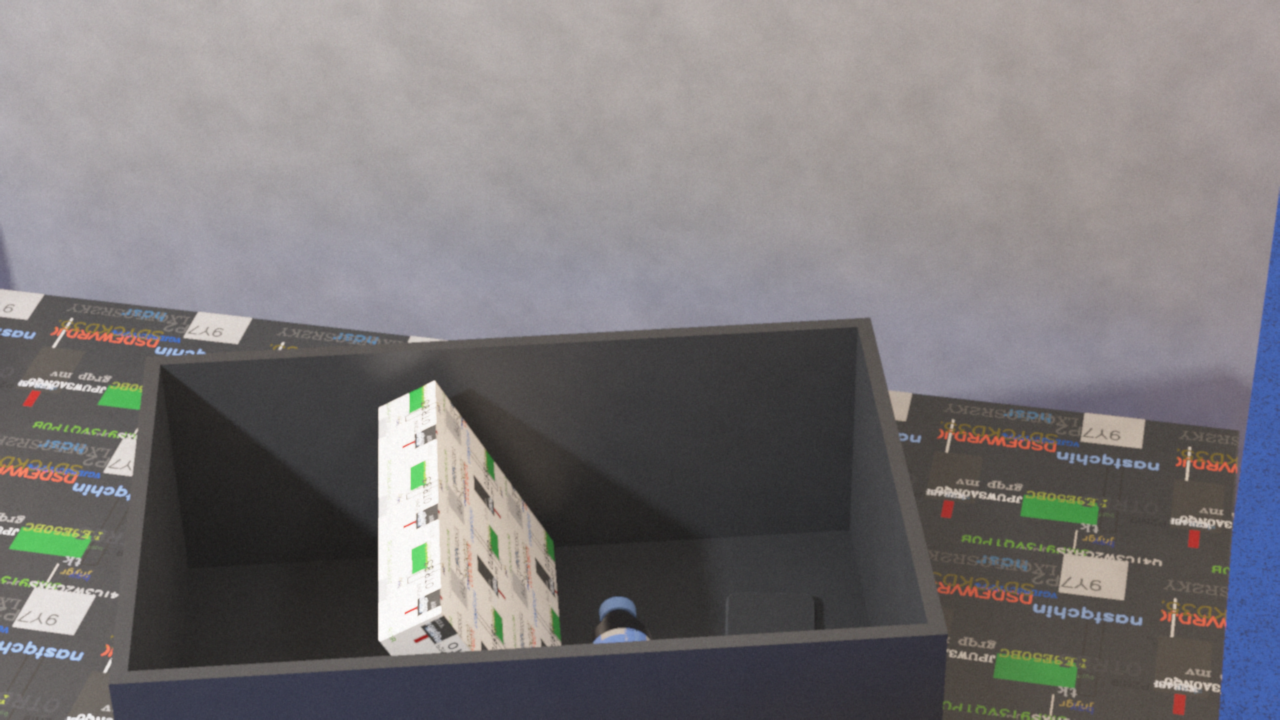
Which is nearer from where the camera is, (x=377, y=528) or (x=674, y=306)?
(x=377, y=528)

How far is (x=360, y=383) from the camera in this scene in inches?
93.03

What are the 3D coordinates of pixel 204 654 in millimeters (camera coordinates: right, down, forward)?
(-362, 245, 2373)

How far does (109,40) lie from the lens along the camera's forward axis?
276.4 centimetres

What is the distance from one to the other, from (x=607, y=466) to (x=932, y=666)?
0.454m

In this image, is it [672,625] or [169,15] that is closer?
[672,625]

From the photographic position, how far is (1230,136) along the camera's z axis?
256.6cm

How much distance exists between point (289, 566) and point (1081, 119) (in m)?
0.816

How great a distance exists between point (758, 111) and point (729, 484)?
0.395m

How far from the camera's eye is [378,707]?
2054mm

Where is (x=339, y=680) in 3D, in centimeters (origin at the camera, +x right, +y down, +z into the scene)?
(-21.4, 22.9, 203.6)

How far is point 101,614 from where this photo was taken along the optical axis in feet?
7.942

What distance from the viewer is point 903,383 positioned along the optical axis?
280.0 cm

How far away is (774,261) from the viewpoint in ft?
9.019

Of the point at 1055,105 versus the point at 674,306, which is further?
the point at 674,306

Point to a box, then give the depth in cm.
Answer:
(455, 540), 220.9 cm

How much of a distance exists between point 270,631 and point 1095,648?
2.259 ft

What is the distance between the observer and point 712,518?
247.5 cm
